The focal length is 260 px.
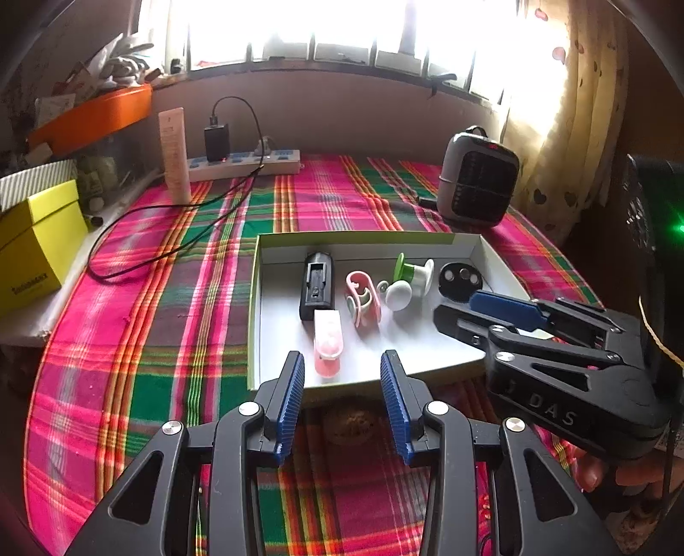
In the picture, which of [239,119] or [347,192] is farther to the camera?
[239,119]

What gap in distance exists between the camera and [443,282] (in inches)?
9.28

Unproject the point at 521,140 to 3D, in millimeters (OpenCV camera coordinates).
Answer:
(514, -431, 535)

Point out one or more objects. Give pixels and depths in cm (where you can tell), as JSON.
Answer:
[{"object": "power strip", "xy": [244, 165], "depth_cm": 38.8}, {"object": "green-and-white spool", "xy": [413, 270], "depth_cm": 22.3}, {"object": "white knob", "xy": [399, 294], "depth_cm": 20.9}, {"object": "heater", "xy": [477, 182], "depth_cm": 30.4}, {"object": "white tray", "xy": [255, 300]}, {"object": "pink clip", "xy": [327, 342], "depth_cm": 16.4}]

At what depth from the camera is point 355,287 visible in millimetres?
214

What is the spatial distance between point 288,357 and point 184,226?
0.881 feet

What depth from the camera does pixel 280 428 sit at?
0.07 m

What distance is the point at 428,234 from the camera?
25.5 centimetres

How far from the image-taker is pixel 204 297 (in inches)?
8.35

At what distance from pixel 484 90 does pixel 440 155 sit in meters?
0.28

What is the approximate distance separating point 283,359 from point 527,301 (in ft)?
0.55

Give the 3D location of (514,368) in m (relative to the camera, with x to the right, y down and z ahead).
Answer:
(0.062, 0.028, 0.078)

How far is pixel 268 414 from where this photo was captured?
0.07 metres

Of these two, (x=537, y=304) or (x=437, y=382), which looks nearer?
(x=537, y=304)

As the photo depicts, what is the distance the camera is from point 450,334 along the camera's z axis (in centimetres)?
14.4

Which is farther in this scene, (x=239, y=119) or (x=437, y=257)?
(x=239, y=119)

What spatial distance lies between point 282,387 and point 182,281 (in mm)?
191

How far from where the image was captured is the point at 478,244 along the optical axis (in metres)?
0.27
